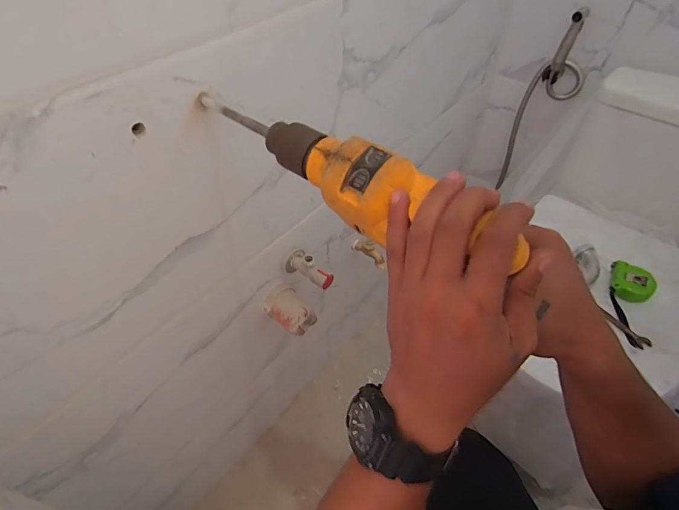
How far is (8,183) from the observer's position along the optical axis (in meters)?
0.309

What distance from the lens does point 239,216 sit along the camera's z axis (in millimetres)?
530

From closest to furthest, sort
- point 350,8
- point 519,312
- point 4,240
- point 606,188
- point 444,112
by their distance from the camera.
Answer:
point 519,312
point 4,240
point 350,8
point 606,188
point 444,112

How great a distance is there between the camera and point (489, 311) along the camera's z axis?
22.1cm

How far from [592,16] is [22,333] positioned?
1056 mm

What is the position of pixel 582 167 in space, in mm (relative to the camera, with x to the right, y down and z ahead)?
(492, -177, 808)

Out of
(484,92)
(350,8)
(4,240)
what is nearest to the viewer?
(4,240)

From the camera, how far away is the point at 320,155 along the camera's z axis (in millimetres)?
310

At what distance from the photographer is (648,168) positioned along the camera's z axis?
2.472 feet

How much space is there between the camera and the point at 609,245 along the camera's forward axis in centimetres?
77.0

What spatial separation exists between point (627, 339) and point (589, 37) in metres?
0.608

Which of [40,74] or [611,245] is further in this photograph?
[611,245]

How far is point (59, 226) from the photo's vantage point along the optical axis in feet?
1.156

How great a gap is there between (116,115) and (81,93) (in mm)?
33

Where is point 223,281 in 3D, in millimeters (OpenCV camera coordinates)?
(-166, 38, 568)

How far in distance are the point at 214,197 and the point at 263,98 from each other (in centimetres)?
12.8

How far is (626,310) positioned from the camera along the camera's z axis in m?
0.677

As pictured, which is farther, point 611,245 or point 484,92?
point 484,92

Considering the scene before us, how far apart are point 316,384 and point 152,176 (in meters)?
0.761

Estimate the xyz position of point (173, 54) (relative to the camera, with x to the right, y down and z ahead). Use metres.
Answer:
(-0.149, -0.179, 0.357)

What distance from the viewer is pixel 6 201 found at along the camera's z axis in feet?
1.030

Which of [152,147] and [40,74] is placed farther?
[152,147]
